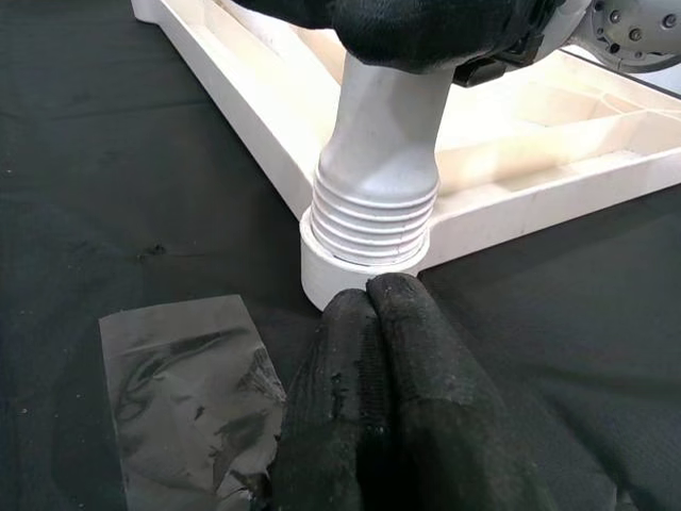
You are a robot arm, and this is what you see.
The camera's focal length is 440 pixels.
<question>Could you estimate how much farther the surface at (498, 330) is from the camera than the surface at (434, 114)? Roughly is fine.</question>
<answer>0.06m</answer>
<question>The surface at (402, 219) — depth? Roughly is fine.</question>
<answer>0.17m</answer>
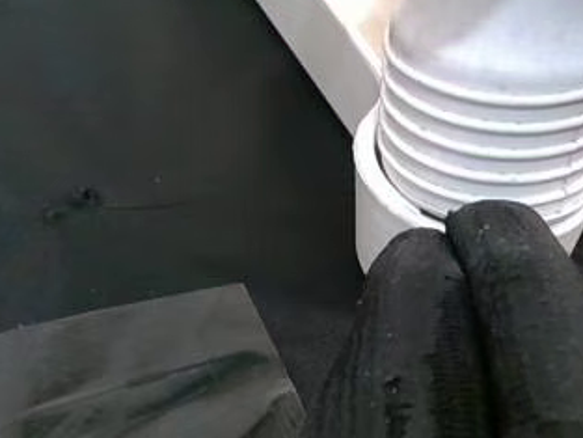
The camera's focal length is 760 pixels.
<question>Could you estimate how much farther the surface at (13, 30) is from the camera than the surface at (546, 30)? Roughly is fine.</question>
<answer>0.15m</answer>
<question>The surface at (462, 109) — depth? Roughly is fine.</question>
<answer>0.13m</answer>
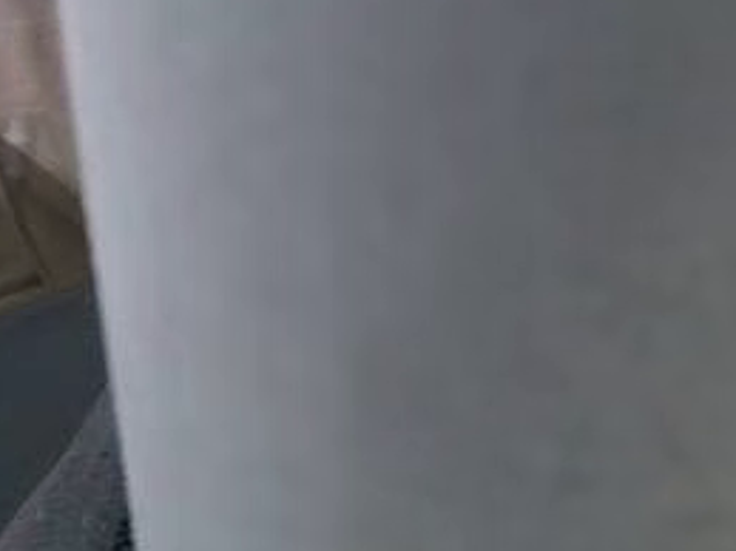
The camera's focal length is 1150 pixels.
<question>The surface at (171, 115) — depth? Roughly is fine.</question>
<answer>0.05m</answer>
